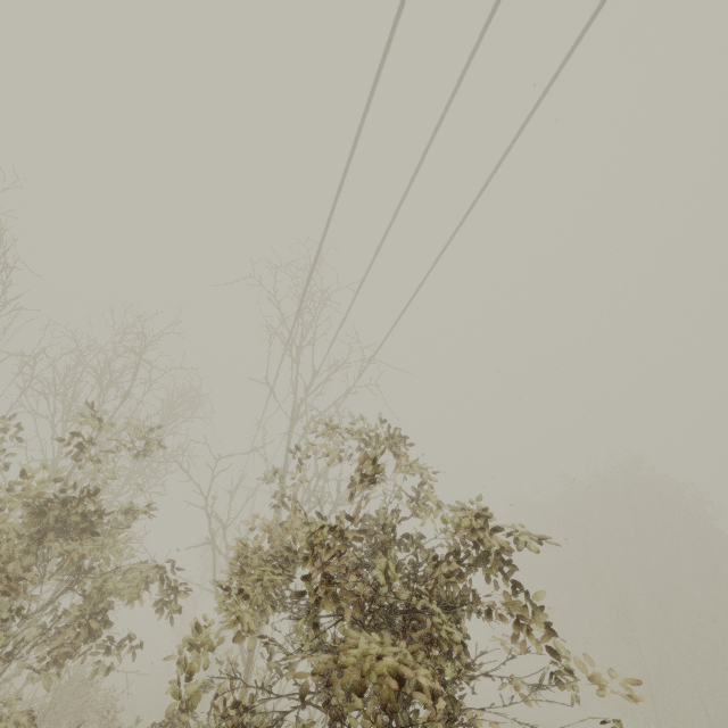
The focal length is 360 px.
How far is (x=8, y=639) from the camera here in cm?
366

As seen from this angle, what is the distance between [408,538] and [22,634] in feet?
24.3

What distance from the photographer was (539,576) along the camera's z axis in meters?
31.9

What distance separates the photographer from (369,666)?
79.5 inches

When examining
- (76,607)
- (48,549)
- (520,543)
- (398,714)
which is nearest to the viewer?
(520,543)

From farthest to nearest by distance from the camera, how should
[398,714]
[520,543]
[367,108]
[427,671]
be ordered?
[367,108], [398,714], [520,543], [427,671]

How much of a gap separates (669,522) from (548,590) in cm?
1043

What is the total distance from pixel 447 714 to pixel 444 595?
725 mm

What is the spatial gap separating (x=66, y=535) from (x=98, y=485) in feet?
2.10

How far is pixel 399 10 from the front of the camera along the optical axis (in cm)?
512

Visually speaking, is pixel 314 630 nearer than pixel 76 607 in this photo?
Yes

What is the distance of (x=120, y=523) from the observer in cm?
548

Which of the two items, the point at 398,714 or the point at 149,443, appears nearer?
the point at 398,714

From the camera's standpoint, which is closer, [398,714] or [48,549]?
[398,714]

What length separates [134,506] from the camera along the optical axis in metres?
4.84

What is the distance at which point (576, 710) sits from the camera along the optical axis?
3019 centimetres

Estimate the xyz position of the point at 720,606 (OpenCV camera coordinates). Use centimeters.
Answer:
(2204, 1501, 2250)

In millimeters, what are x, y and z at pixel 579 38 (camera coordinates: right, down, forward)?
(3148, -4760, 5316)

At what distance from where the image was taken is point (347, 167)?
6758mm

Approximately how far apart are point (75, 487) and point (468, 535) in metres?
4.22
